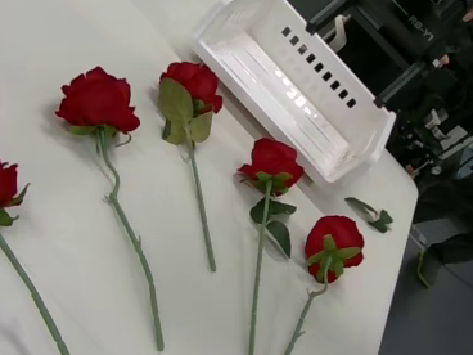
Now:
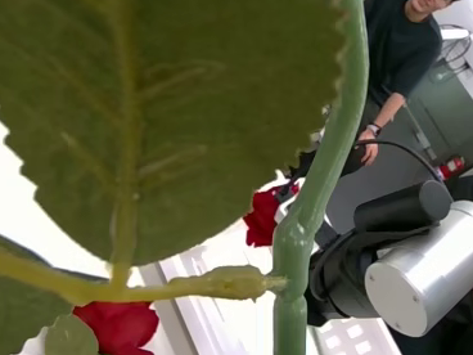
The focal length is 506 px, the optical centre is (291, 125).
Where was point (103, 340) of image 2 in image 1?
[192, 91]
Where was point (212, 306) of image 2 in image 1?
[239, 80]
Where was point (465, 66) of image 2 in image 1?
out of view
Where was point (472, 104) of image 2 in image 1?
out of view
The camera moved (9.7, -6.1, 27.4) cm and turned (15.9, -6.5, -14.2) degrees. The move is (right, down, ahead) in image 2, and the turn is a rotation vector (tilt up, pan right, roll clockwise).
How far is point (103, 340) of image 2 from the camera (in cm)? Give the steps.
Match in image 1: (192, 91)
Lens distortion: small
Without the rotation = (192, 91) rotated by (-15.9, 6.5, 14.2) degrees = (243, 215)
Disparity in x = 243 − 103 = 140 px
Pixels from centre = 243 − 291 = -48 px
Depth = (focal length × move right − pixels from centre × move ahead) / disparity = (506 × 9.7 − (-48) × 27.4) / 140 = (4908.2 − (-1315.2)) / 140 = 6223.4 / 140 = 44.5 cm
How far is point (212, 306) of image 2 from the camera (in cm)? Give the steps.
Match in image 1: (239, 80)
Lens distortion: small
Without the rotation = (239, 80) rotated by (-15.9, 6.5, 14.2) degrees = (291, 216)
Disparity in y = 216 − 306 = -90 px
Pixels from centre = 216 − 125 = 91 px
Depth = (focal length × move down − pixels from centre × move ahead) / disparity = (506 × (-6.1) − 91 × 27.4) / (-90) = (-3086.6 − 2493.4) / (-90) = -5580 / (-90) = 62.0 cm
